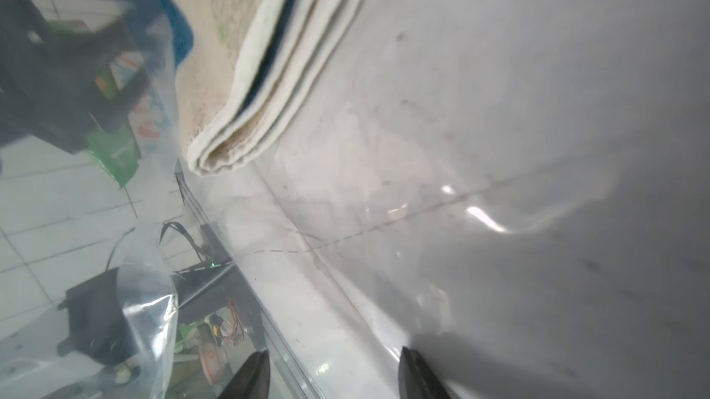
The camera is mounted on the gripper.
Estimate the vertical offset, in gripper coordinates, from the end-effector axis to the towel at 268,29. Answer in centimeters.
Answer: Up 9.8 centimeters
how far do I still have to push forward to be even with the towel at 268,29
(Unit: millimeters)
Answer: 21 millimeters
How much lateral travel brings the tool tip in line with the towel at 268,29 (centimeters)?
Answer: Left 2.0 centimeters
